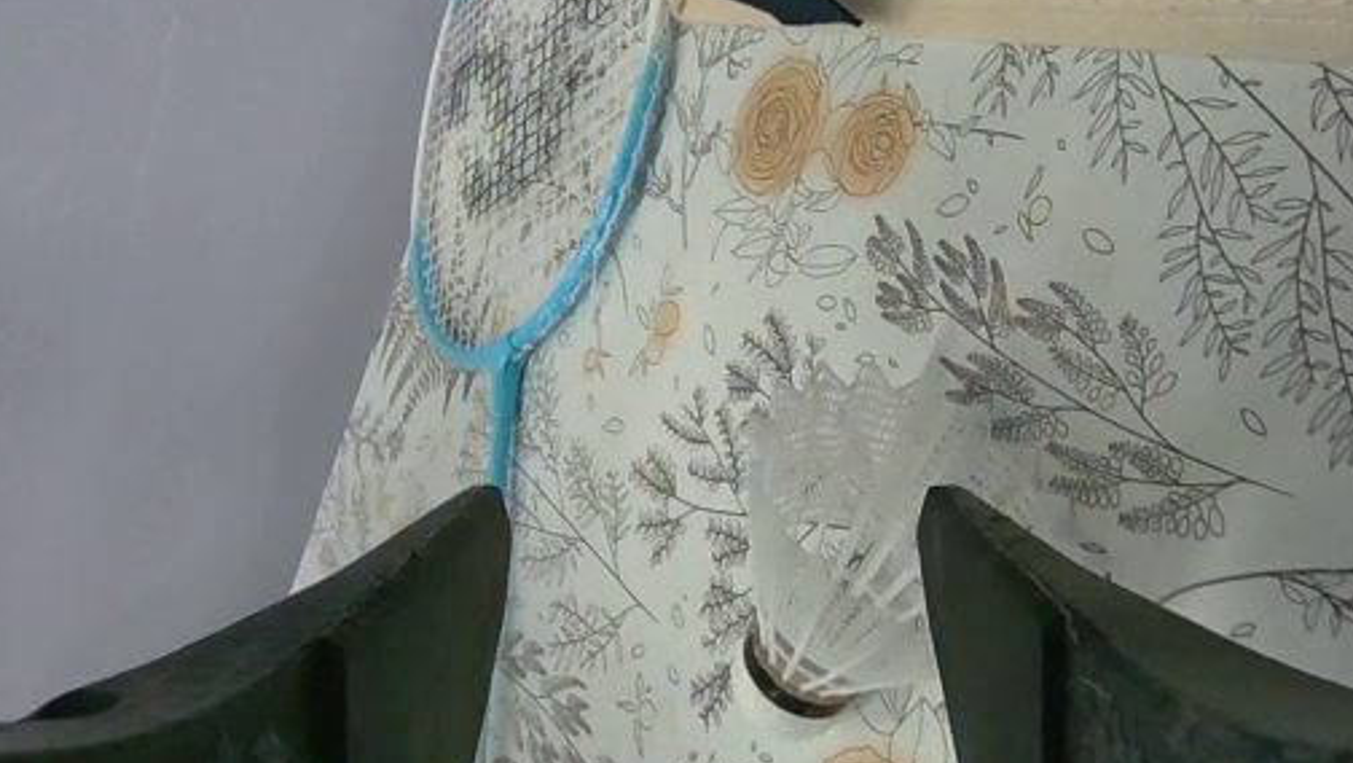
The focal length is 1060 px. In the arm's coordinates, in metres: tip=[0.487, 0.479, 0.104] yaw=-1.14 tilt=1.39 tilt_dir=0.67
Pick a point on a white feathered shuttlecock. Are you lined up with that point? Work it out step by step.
White feathered shuttlecock: pixel (855, 570)
Where the gripper would land if lowered straight down: (1056, 588)
Error right in the picture ≈ -0.019 m
Error up in the picture ≈ 0.002 m
Picture right, in the arm's axes = (cos(yaw), sin(yaw)) = (cos(-1.14), sin(-1.14)) = (0.418, -0.909)
Picture up, in the arm's axes = (-sin(yaw), cos(yaw)) = (0.909, 0.418)
Move = error right * picture right + error up * picture up = -0.019 * (0.418, -0.909) + 0.002 * (0.909, 0.418) = (-0.006, 0.018) m
Target = tip + move = (0.487, 0.479) + (-0.006, 0.018) = (0.481, 0.497) m
Distance to move = sqrt((-0.006)^2 + 0.018^2) = 0.019 m
Lined up (within 0.02 m)? 0.019 < 0.02, so yes
